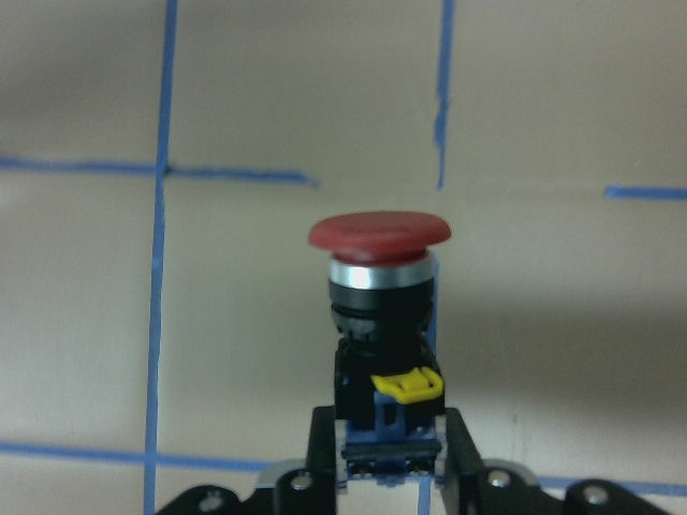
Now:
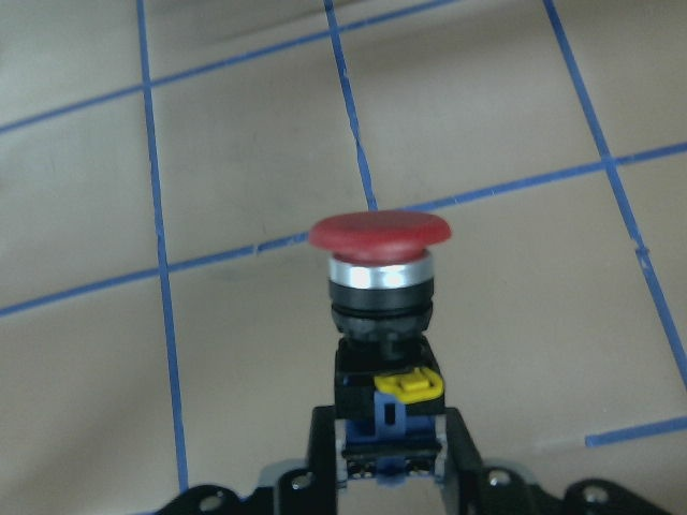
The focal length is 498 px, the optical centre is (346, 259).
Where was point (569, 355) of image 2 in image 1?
[618, 106]
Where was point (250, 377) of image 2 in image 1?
[258, 51]
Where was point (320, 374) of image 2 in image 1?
[339, 66]
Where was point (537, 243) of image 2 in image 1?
out of view
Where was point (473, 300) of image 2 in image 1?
[534, 23]
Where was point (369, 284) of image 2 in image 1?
moved
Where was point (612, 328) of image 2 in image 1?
[673, 88]
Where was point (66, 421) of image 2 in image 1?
[32, 55]
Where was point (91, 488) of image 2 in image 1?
[56, 134]
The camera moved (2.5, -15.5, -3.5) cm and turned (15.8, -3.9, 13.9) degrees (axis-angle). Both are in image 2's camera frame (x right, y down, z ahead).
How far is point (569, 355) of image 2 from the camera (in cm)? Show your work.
Same point in image 1: (618, 106)
Lens distortion: small
Without the rotation = (618, 106) rotated by (-15.8, 3.9, -13.9) degrees = (617, 181)
Parallax in y = 181 − 355 = -174 px
Pixels from centre = 181 − 259 = -78 px
Depth = (focal length × move down − pixels from centre × move ahead) ÷ parallax = (498 × (-15.5) − (-78) × (-3.5)) ÷ (-174) = (-7719 − 273) ÷ (-174) = -7992 ÷ (-174) = 45.9 cm
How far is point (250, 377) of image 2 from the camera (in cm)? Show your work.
Same point in image 1: (258, 51)
Lens distortion: small
Without the rotation = (258, 51) rotated by (-15.8, 3.9, -13.9) degrees = (269, 220)
Parallax in y = 220 − 377 = -157 px
Pixels from centre = 220 − 259 = -39 px
Depth = (focal length × move down − pixels from centre × move ahead) ÷ parallax = (498 × (-15.5) − (-39) × (-3.5)) ÷ (-157) = (-7719 − 136.5) ÷ (-157) = -7855.5 ÷ (-157) = 50.0 cm
